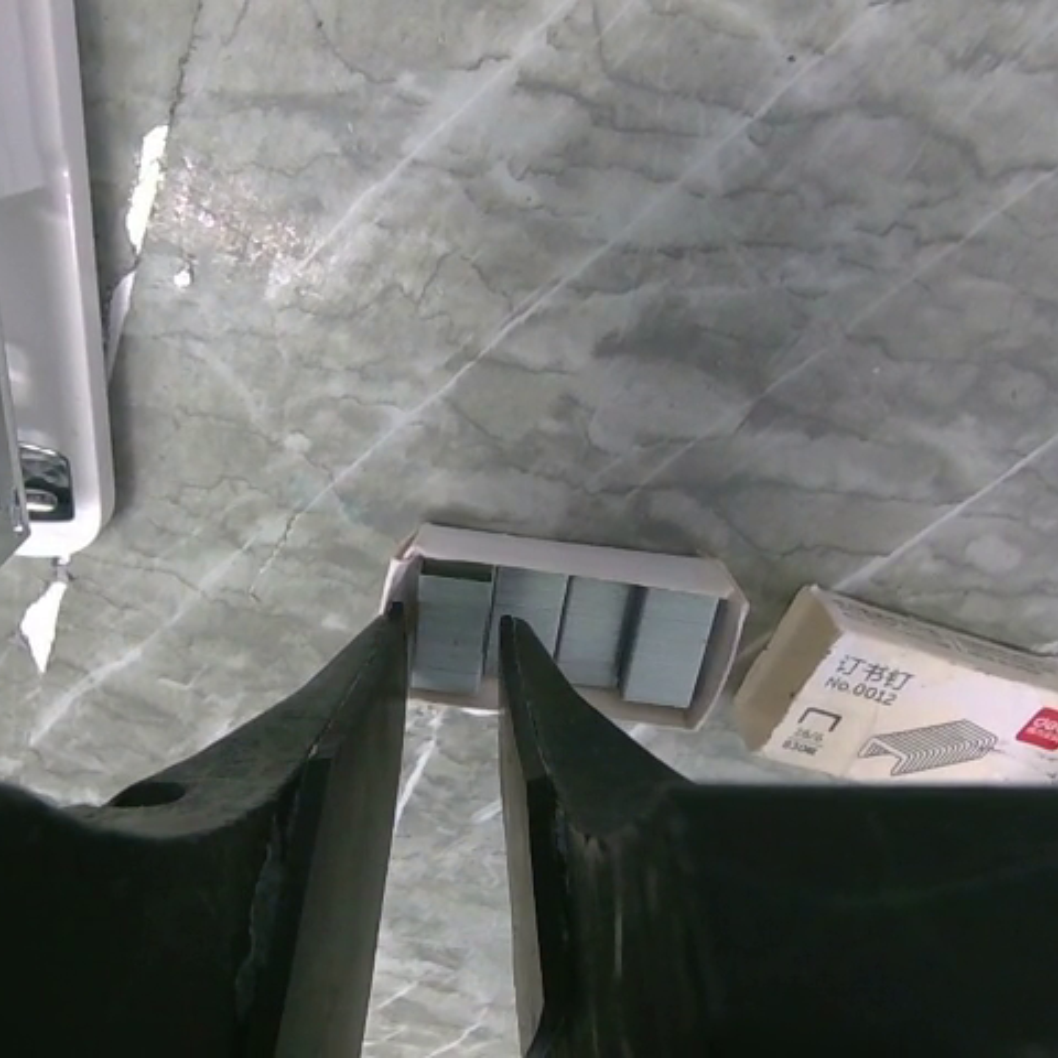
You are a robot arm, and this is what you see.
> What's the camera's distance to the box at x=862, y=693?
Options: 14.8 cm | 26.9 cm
14.8 cm
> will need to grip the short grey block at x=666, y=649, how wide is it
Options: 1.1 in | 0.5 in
0.5 in
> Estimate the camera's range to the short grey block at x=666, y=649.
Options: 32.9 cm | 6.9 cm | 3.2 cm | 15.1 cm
15.1 cm
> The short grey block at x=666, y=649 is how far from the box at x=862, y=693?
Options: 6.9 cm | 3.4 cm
3.4 cm
